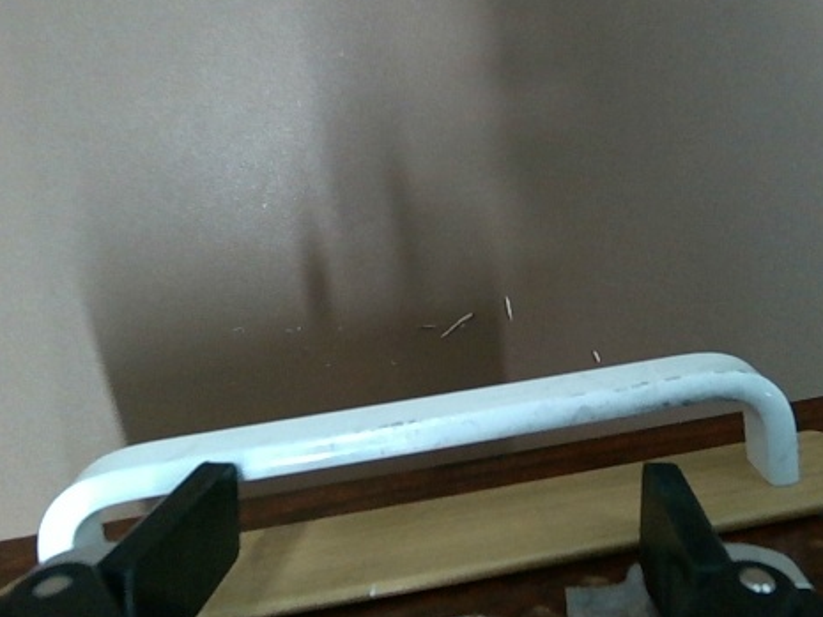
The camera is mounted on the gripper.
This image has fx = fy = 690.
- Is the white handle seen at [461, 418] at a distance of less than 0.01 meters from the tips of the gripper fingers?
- nope
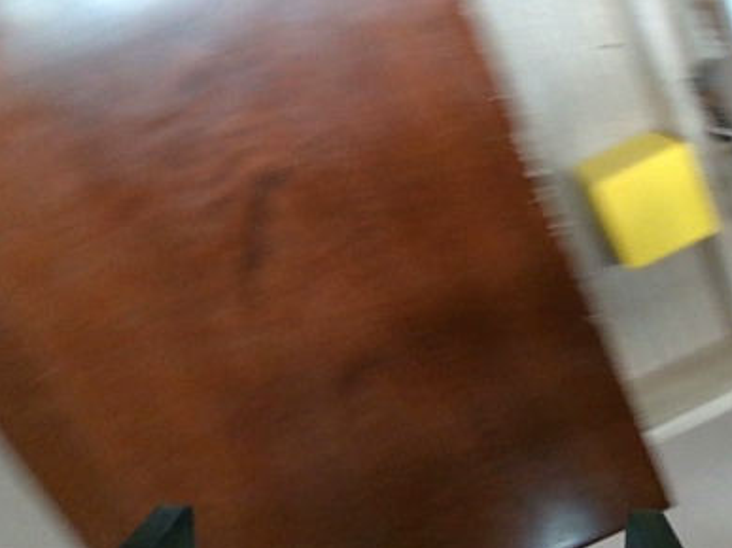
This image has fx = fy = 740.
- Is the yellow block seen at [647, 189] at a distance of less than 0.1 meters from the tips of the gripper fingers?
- nope
